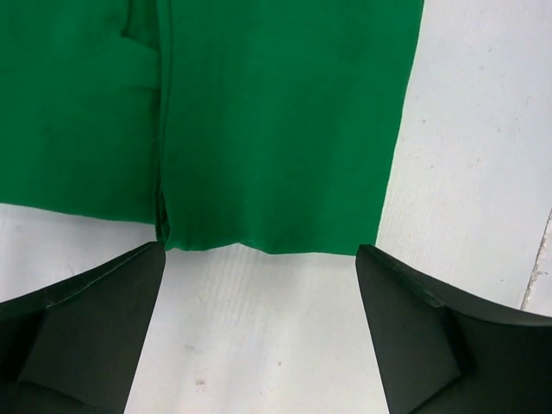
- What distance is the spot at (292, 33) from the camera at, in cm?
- 21.7 centimetres
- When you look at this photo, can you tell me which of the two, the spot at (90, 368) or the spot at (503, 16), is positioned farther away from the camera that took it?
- the spot at (503, 16)
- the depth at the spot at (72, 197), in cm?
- 19.3 centimetres
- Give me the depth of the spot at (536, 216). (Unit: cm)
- 34.5 centimetres
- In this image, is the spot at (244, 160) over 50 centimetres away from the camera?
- nope
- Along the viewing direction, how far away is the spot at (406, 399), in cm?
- 9.8 centimetres
